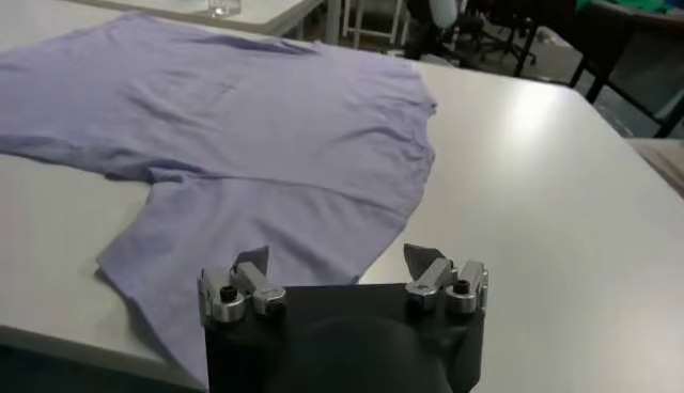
Operator: Judge whether the spot at pixel (606, 291) lies more than 10 cm away from the camera.
Robot: yes
Operator: Estimate the distance from the camera to the spot at pixel (624, 46). Answer in cm. Just the number.
Robot: 175.4
Operator: The spot at pixel (387, 251) vs the spot at pixel (307, 120), which is nearer the lens?
Robot: spot at pixel (387, 251)
Operator: Estimate depth: the spot at pixel (53, 167). Answer in cm. Just the number.
Robot: 31.7
Operator: how far between the spot at pixel (53, 167) and the spot at pixel (503, 109)
Answer in cm. Just the number.
Robot: 54.8
Operator: Please tell me the depth of the spot at pixel (503, 109) as seen from the camera. Answer in cm. Just the number.
Robot: 52.2
